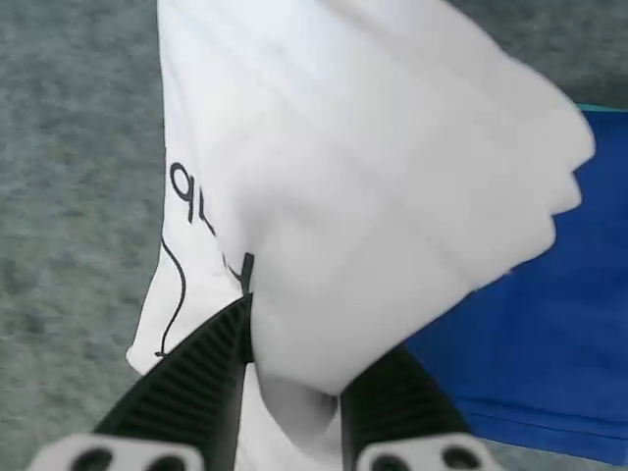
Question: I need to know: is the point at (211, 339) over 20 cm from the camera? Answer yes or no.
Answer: No

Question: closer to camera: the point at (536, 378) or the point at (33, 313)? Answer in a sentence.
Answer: The point at (536, 378) is closer to the camera.

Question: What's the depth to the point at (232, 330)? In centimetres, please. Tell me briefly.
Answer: 11 cm or so.

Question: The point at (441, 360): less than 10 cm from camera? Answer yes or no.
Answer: No

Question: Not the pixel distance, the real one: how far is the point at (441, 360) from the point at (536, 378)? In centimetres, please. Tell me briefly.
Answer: Around 4 cm, point to point.

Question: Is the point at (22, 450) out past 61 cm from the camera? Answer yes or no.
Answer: No

